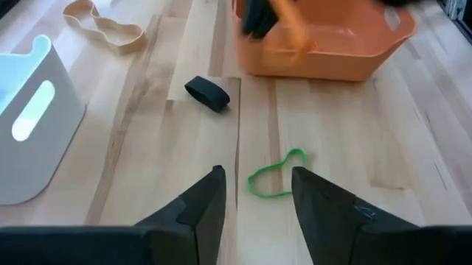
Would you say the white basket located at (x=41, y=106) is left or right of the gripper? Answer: left
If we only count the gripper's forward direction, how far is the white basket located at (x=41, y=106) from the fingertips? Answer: 101 mm
